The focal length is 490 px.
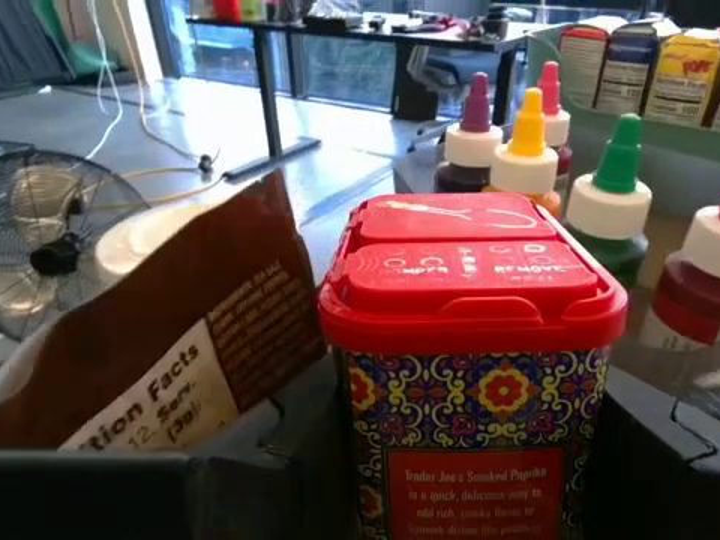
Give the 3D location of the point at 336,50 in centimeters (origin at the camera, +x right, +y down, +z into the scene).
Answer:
(-16.6, -165.5, 369.9)

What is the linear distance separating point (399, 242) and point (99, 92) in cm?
491.1

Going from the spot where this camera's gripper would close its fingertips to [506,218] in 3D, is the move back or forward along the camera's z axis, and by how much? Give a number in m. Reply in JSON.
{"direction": "back", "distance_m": 0.017}

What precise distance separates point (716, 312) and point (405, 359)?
0.423ft

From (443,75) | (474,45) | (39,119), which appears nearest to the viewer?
(474,45)

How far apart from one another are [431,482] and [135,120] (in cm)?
397.4

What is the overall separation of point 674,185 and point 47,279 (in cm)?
149.2

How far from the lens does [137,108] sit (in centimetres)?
383.5

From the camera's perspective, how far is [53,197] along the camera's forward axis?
1.343 m

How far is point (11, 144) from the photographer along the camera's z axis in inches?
110.99

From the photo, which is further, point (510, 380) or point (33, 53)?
point (33, 53)

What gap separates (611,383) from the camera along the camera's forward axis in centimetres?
7.6

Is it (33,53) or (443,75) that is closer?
(443,75)

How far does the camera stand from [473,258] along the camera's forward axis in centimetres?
7.6

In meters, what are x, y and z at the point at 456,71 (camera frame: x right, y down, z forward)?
(0.523, -1.068, 2.574)

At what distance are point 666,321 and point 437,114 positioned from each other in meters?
3.321

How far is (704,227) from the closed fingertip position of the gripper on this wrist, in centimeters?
10.0

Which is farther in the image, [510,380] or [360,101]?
[360,101]

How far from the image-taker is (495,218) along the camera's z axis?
91mm

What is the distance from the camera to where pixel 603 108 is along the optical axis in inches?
14.78

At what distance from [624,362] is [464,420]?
0.139 m

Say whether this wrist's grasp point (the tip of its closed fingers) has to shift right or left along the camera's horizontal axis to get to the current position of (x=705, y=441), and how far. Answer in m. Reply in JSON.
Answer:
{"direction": "right", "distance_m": 0.023}

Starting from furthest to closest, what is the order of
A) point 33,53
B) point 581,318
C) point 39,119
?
point 33,53
point 39,119
point 581,318

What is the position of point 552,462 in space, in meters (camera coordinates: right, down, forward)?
(0.031, 0.031, 0.074)

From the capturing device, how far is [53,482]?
0.123 feet

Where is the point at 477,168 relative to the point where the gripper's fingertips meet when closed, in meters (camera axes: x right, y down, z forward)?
(0.034, -0.068, 0.117)

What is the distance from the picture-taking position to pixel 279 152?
9.629 ft
